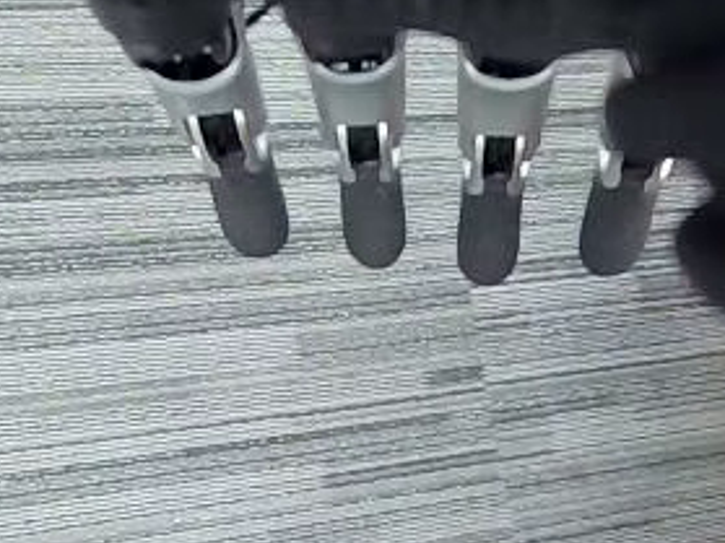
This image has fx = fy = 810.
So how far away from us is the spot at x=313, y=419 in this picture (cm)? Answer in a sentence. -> Relative to the camera, the spot at x=313, y=419 sits at a depth of 59.0 cm.
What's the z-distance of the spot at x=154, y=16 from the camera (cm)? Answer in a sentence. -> The spot at x=154, y=16 lies at roughly 9.2 cm from the camera.
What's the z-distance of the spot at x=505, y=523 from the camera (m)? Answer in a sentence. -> The spot at x=505, y=523 is at a depth of 0.576 m.
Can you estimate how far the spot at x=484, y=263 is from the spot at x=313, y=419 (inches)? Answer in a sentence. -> The straight-line distance between the spot at x=313, y=419 and the spot at x=484, y=263 is 16.3 in.
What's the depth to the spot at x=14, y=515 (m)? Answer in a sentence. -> Seen from the camera, the spot at x=14, y=515 lies at a depth of 0.544 m.
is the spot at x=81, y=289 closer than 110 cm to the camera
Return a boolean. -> true
